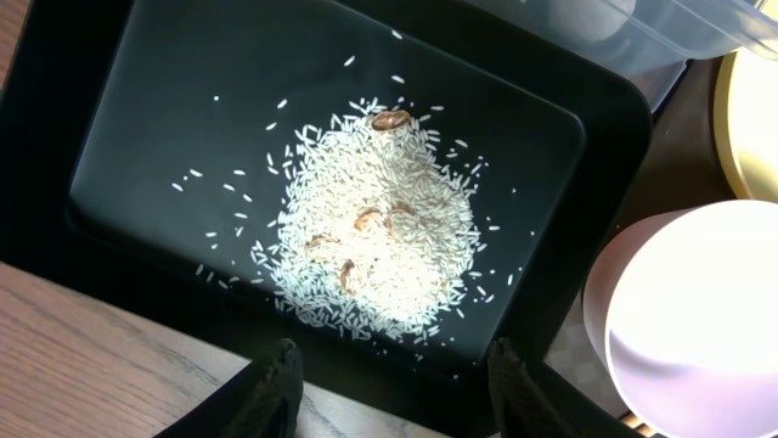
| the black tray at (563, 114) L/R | Right. |
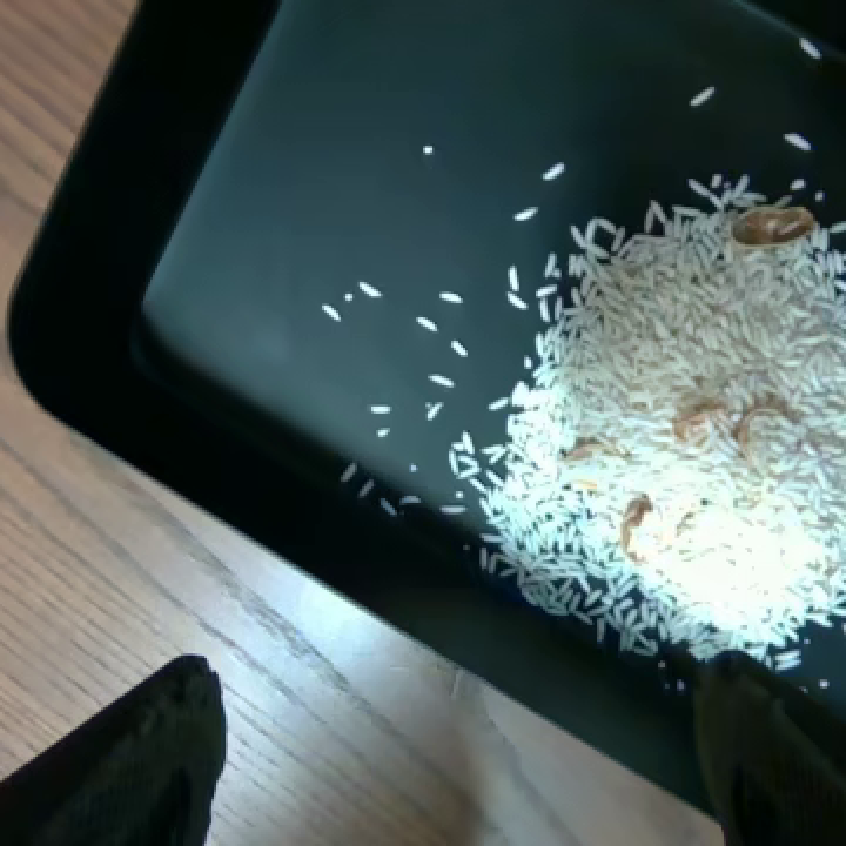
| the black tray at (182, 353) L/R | Left. |
